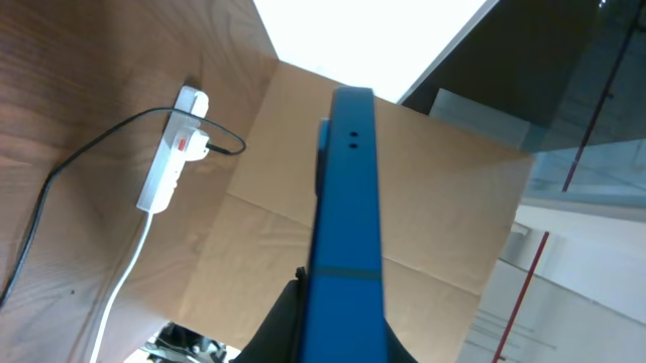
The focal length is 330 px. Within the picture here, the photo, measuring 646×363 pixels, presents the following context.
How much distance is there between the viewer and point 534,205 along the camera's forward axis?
2286 millimetres

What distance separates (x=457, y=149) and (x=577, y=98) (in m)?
1.657

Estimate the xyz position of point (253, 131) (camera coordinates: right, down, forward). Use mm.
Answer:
(-203, -143, 929)

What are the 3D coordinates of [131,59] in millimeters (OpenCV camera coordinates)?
(-221, -139, 371)

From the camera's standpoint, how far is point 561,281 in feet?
8.908

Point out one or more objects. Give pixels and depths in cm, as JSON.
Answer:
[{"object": "socket", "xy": [169, 160], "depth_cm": 49.8}, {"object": "phone", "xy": [347, 202], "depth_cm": 7.3}]

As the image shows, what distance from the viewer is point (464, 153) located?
87.1cm

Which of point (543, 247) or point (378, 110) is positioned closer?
point (378, 110)

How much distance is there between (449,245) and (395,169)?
25.2cm

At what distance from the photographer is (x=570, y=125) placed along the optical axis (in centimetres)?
204.1

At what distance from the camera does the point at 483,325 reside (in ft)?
9.423

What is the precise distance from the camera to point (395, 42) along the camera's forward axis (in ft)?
2.020

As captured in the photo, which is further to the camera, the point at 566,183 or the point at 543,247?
the point at 543,247

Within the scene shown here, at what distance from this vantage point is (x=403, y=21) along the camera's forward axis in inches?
21.46

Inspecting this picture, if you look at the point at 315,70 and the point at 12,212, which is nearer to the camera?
the point at 12,212

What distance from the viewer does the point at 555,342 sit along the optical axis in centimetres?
279.7

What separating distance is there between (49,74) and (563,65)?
2.255m

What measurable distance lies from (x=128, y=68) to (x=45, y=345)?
37.5 centimetres
